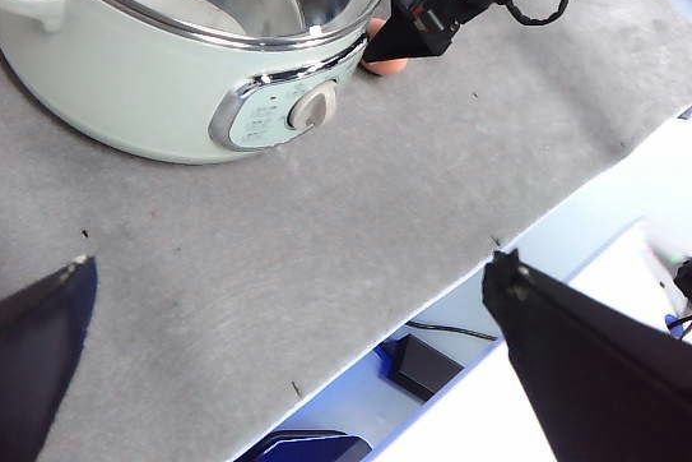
Along where the gripper points, the separation between its tips and the egg is 40.6 cm.
Measured against the claw, the egg lies right.
From the end effector fingertips to the knob seen at x=316, y=107 it is 23.5 cm.
